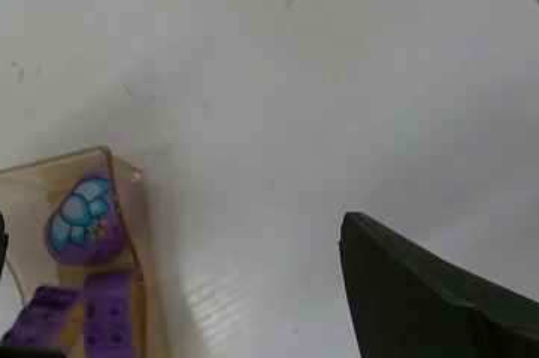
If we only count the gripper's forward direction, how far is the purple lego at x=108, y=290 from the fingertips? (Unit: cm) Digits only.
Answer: 8.3
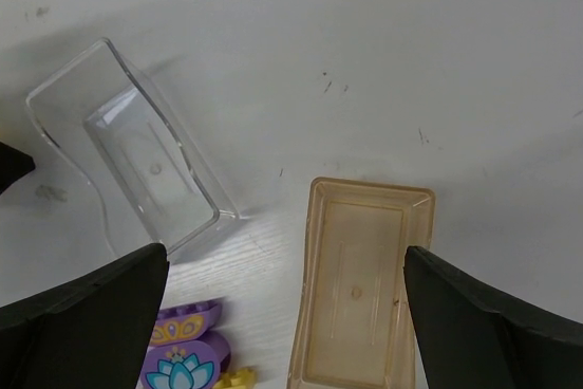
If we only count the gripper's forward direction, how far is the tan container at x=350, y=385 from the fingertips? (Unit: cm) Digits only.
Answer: 1.7
